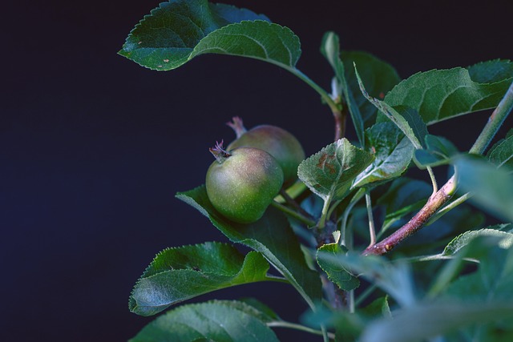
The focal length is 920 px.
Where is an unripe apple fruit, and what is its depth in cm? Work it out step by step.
Location: (243, 183)
Opposite edges: (236, 221), (249, 147)
Span in the image = √((249 − 236)² + (221 − 147)²) = 75 px
True span ≈ 3.2 cm
Depth = focal length × true span / span in the image = 920 × 3.2 / 75 = 39.3 cm
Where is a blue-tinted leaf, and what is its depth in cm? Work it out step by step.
Location: (193, 275)
Opposite edges: (132, 292), (262, 257)
Span in the image = √((262 − 132)² + (292 − 257)²) = 135 px
True span ≈ 5.7 cm
Depth = focal length × true span / span in the image = 920 × 5.7 / 135 = 38.8 cm
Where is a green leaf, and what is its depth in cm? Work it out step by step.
Location: (264, 243)
Opposite edges: (191, 190), (319, 283)
Span in the image = √((319 − 191)² + (283 − 190)²) = 158 px
True span ≈ 7.2 cm
Depth = focal length × true span / span in the image = 920 × 7.2 / 158 = 41.9 cm
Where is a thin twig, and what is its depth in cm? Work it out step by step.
Location: (415, 219)
Opposite edges: (365, 255), (455, 185)
Span in the image = √((455 − 365)² + (255 − 185)²) = 114 px
True span ≈ 4.6 cm
Depth = focal length × true span / span in the image = 920 × 4.6 / 114 = 37.1 cm
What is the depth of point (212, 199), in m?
0.399
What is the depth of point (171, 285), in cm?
38.6
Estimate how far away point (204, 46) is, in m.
0.385
